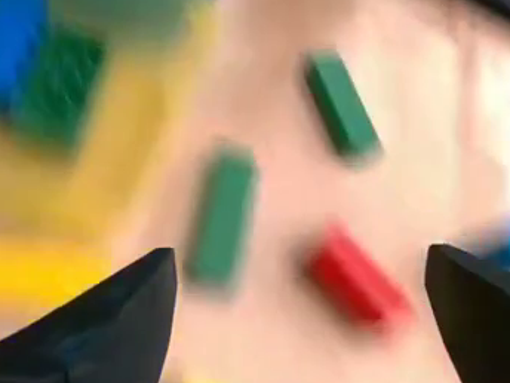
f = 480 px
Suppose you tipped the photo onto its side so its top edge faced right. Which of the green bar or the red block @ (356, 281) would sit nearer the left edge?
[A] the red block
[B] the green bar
A
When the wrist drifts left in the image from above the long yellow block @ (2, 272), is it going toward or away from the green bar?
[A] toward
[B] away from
B
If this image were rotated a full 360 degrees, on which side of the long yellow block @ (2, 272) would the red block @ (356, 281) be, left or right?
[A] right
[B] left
A
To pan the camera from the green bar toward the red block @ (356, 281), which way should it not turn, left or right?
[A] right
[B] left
B
